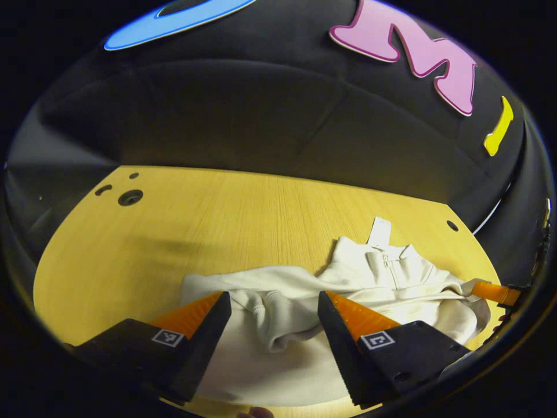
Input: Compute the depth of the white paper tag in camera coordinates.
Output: About 12 inches.
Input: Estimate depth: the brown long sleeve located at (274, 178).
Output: I can't see the brown long sleeve here.
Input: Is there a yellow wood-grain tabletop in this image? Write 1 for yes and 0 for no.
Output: 1
